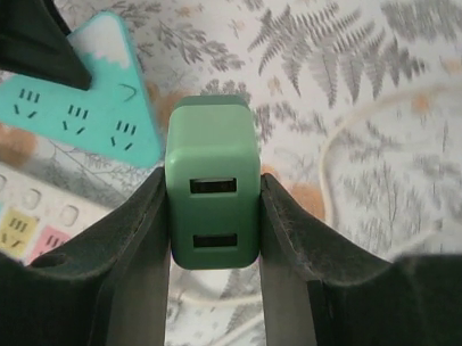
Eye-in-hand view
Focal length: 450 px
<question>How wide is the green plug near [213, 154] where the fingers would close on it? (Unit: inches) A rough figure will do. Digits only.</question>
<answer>1</answer>
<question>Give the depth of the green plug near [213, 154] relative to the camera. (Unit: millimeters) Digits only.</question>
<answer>122</answer>
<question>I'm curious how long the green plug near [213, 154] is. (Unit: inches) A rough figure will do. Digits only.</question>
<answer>2</answer>
